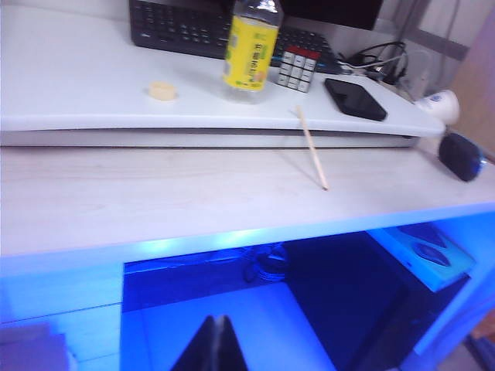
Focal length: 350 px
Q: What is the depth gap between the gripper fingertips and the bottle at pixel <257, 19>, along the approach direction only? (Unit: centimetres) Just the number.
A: 43.4
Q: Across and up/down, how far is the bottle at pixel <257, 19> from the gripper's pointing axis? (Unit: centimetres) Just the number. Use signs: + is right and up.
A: [0.9, 4.8]
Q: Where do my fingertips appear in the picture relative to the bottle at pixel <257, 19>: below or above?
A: below
